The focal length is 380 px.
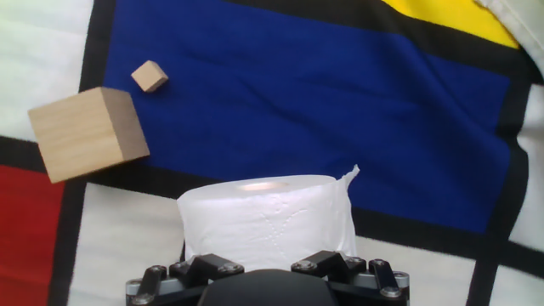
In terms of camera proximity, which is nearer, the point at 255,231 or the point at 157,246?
the point at 255,231

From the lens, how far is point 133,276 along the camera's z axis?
358 mm

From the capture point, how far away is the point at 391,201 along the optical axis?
350mm

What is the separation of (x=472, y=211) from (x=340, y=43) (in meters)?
0.192

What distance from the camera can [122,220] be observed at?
0.356 meters

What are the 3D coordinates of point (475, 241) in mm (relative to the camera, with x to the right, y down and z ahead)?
(182, 84, 350)

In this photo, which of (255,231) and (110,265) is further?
(110,265)

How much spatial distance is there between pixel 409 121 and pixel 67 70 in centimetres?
31.2

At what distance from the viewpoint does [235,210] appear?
21.3cm

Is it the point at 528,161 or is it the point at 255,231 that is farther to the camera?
the point at 528,161

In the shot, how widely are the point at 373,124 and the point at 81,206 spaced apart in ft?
0.912

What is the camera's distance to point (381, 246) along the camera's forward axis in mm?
353

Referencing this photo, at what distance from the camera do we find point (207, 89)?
0.349 m

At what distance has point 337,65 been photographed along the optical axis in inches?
13.53

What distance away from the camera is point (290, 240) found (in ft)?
0.692

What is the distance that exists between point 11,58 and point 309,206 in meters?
0.314

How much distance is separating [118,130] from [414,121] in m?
0.251

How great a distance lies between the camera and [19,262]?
0.359m

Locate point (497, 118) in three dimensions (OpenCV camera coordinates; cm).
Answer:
(19.8, -2.7, 34.2)

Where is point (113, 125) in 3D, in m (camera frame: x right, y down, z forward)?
(-0.123, -0.018, 0.295)

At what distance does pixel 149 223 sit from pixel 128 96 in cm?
11.8
